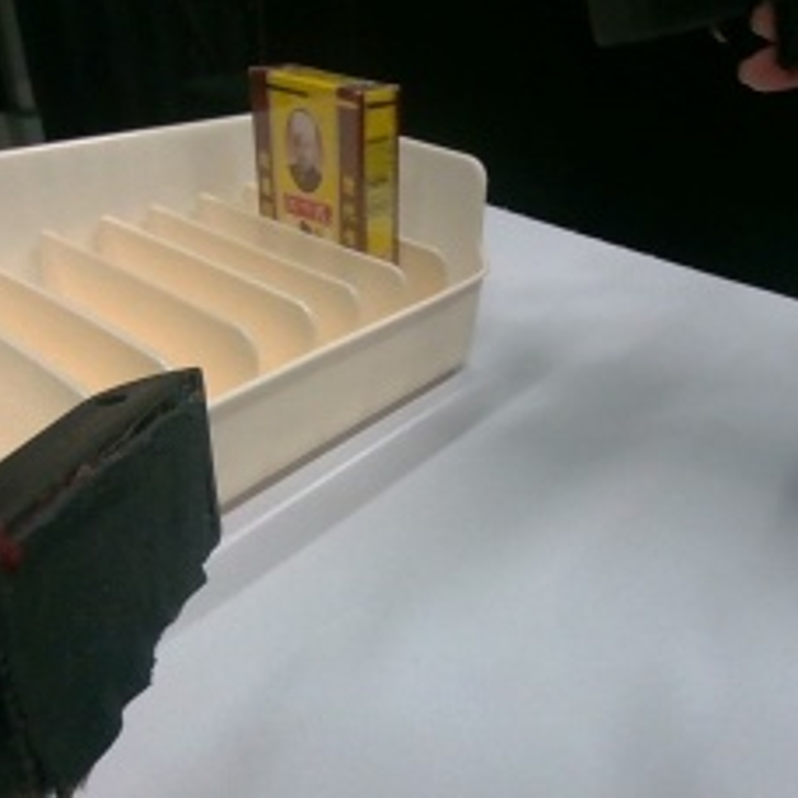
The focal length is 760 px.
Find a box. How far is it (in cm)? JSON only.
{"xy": [327, 127], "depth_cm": 29.1}
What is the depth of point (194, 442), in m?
0.08
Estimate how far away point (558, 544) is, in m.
0.27
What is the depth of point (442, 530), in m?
0.27
